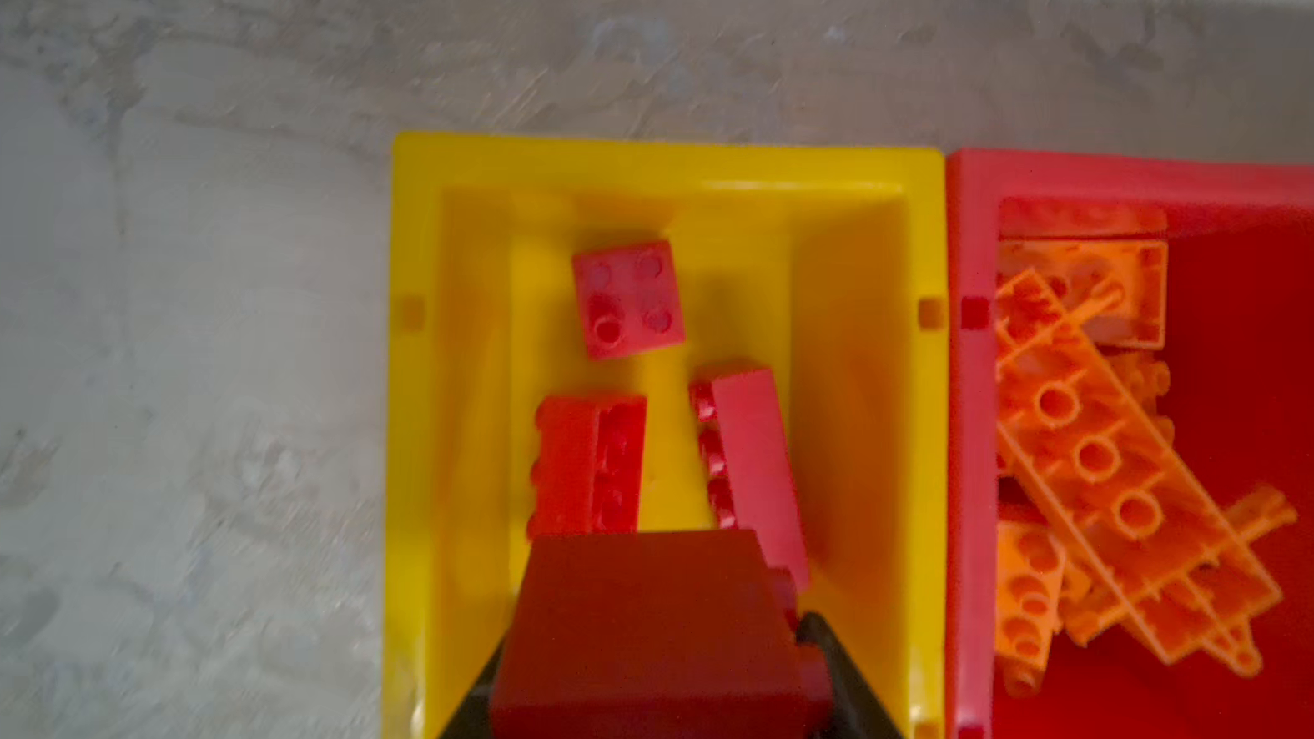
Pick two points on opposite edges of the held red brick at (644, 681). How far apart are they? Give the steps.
Real span ~ 4.3 cm
Edges: (495, 681), (830, 681)
Span in pixels = 830 - 495 = 335 px
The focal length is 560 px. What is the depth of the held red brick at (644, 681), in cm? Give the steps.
Distance from the camera = focal length * real span / span in pixels = 560 * 4.3 / 335 = 7.2 cm
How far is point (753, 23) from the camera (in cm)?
20.0
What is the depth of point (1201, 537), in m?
0.144
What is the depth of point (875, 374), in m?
0.136
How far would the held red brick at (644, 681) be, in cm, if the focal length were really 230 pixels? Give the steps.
Distance from the camera = focal length * real span / span in pixels = 230 * 4.3 / 335 = 3.0 cm
